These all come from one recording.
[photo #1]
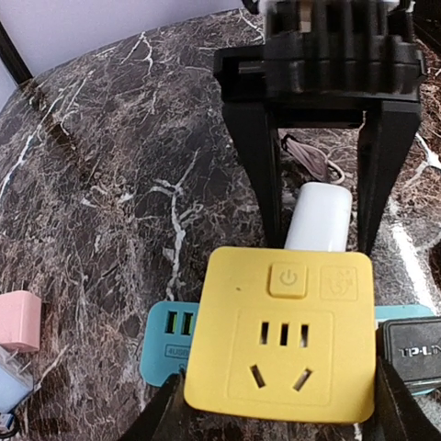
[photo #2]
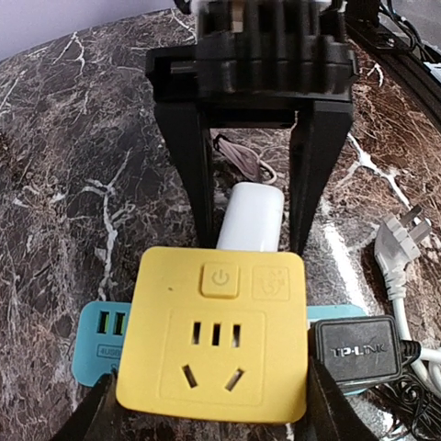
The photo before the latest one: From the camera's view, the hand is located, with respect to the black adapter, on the left.
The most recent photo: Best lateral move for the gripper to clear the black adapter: left.
